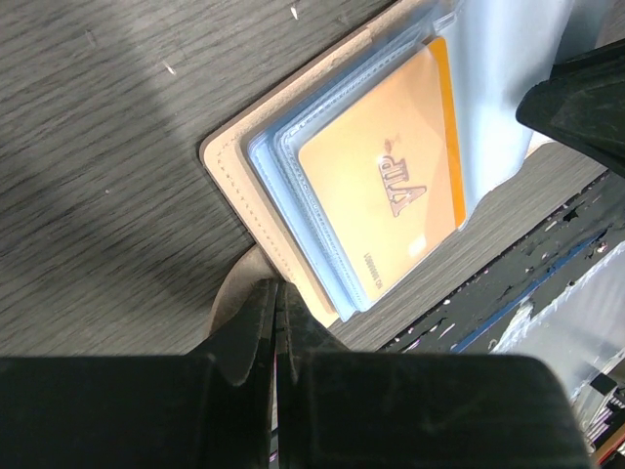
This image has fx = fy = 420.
Operator: After going 1.3 centimetres forward, am I still short of the tan card seen at <379, 160>?
Robot: yes
